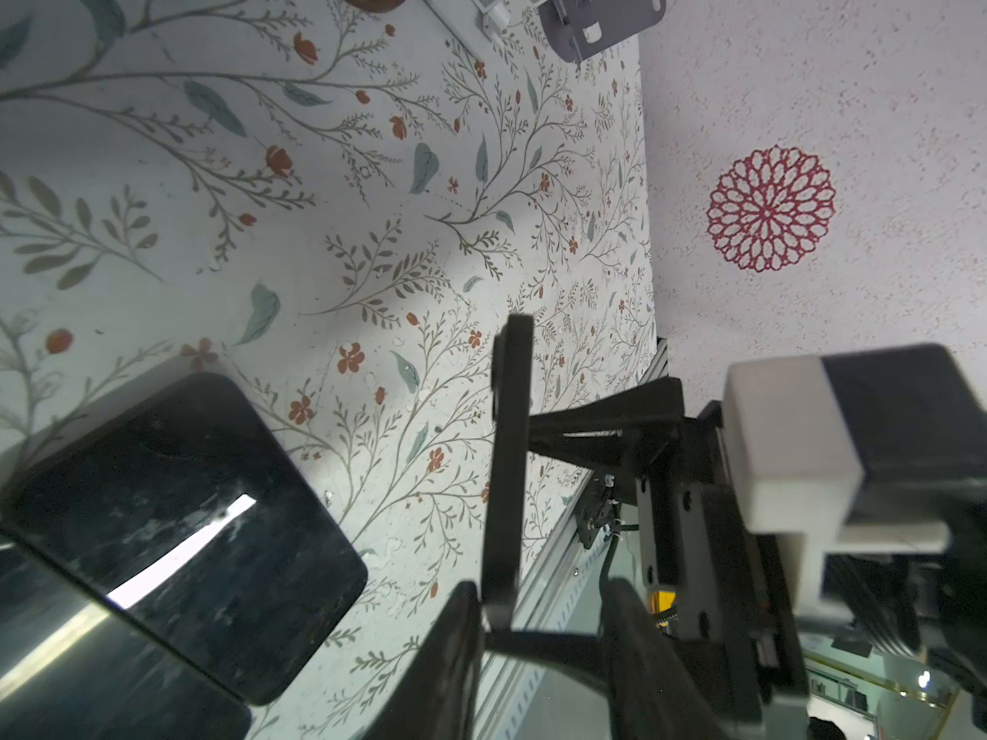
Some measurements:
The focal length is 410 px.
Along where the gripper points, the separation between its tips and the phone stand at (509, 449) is 0.9 cm.
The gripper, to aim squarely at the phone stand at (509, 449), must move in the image up.
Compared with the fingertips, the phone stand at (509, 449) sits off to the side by 0.7 cm to the left.
